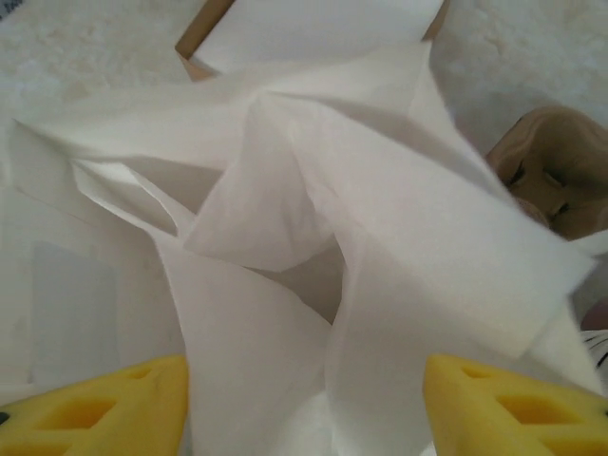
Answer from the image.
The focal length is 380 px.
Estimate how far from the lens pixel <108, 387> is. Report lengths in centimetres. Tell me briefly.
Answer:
The z-distance from the camera to pixel <108, 387> is 7.3 cm.
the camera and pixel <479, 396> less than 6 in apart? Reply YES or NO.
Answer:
YES
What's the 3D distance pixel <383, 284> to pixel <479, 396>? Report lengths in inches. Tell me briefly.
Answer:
The 3D distance between pixel <383, 284> and pixel <479, 396> comes to 1.7 in.
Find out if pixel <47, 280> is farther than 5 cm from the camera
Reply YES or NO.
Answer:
YES
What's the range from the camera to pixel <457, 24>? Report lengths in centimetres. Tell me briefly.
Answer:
The z-distance from the camera to pixel <457, 24> is 41.4 cm.
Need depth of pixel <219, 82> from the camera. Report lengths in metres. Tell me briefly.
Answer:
The distance between the lens and pixel <219, 82> is 0.103 m.
